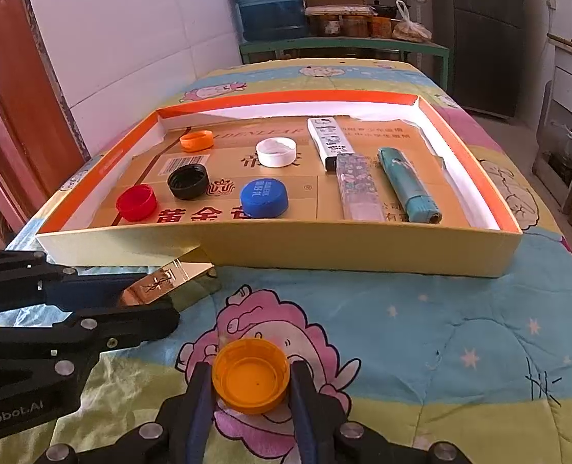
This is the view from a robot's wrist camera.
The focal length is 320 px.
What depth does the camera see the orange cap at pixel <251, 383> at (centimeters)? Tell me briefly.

The range from the camera to the orange cap at pixel <251, 383> is 11.0 centimeters.

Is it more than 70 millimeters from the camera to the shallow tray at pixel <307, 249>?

yep

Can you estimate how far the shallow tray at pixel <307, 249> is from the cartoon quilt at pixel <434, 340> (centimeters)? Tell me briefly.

Straight-line distance, the cartoon quilt at pixel <434, 340> to the shallow tray at pixel <307, 249>: 7.5 centimeters.

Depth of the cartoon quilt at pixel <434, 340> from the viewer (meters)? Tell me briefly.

The z-distance from the camera to the cartoon quilt at pixel <434, 340> is 0.127 meters.

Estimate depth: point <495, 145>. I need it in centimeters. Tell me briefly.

The depth of point <495, 145> is 28.7 centimeters.

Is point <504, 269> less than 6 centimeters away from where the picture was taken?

nope

